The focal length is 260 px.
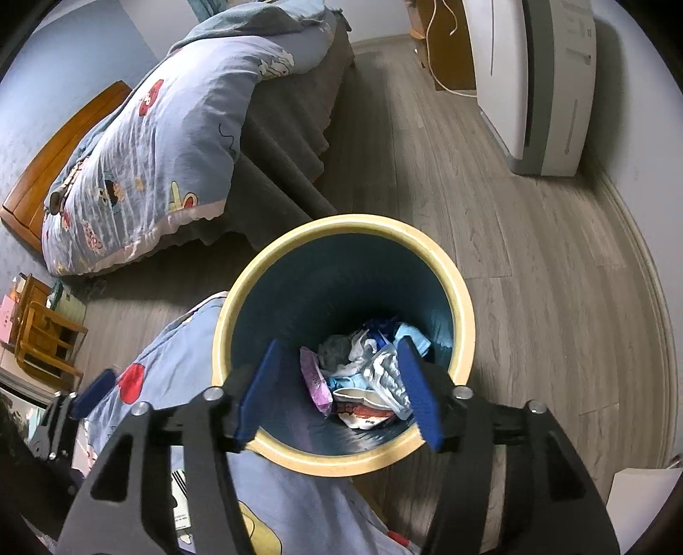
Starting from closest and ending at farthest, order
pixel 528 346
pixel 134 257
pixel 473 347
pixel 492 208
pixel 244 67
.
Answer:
1. pixel 473 347
2. pixel 244 67
3. pixel 528 346
4. pixel 492 208
5. pixel 134 257

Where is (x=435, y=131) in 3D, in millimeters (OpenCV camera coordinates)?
(330, -502, 745)

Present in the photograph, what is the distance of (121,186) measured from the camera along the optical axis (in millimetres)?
426

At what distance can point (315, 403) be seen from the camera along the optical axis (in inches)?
14.54

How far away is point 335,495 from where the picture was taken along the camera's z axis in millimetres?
218

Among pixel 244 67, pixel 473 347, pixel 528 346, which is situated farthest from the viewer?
pixel 528 346

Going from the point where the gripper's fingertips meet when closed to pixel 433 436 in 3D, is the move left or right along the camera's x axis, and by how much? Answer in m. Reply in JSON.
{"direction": "right", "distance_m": 0.027}

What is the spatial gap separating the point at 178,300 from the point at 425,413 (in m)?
0.853

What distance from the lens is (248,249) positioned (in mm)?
720

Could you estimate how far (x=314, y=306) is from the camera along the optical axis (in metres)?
0.380

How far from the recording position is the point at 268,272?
12.06 inches

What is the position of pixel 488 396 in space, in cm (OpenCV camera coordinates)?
(25.7, 20.0, 36.2)

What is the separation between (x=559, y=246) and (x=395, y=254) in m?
0.464

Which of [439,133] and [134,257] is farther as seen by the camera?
[439,133]

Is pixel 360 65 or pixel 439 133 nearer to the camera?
pixel 439 133

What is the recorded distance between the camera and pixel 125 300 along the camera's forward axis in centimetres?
87.5

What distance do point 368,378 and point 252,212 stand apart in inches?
13.40

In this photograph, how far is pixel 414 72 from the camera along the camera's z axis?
1091 millimetres

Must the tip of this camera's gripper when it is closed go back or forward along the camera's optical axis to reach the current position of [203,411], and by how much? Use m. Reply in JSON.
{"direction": "back", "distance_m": 0.063}

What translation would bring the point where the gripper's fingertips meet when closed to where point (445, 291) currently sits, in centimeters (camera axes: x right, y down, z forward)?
(9.4, -2.6, 9.0)

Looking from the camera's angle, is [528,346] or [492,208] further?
[492,208]

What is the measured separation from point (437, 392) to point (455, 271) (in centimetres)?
15.9

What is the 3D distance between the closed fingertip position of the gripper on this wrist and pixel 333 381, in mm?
283

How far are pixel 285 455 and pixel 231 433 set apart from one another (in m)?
0.157

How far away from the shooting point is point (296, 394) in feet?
1.146

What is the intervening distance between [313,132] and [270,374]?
592mm

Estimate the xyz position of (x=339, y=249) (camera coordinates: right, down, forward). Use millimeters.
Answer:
(1, -35, 313)
